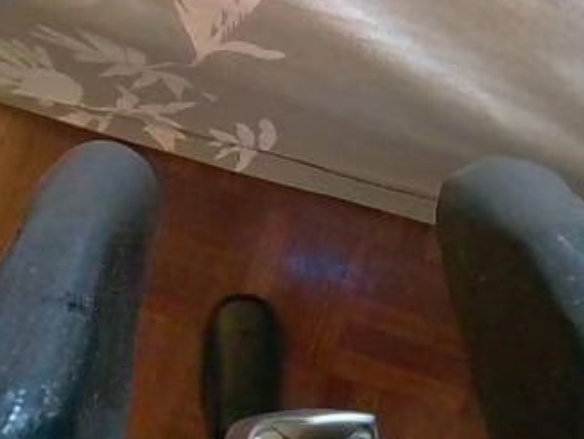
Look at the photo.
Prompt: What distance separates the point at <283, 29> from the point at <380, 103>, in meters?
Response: 0.05

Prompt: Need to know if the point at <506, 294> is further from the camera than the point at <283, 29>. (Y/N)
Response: N

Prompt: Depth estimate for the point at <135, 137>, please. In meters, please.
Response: 0.45

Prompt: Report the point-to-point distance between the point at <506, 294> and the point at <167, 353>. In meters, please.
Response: 0.63

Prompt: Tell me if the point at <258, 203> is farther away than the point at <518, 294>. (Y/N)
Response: Y

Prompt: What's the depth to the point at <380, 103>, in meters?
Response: 0.28

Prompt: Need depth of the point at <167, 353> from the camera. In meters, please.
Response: 0.69

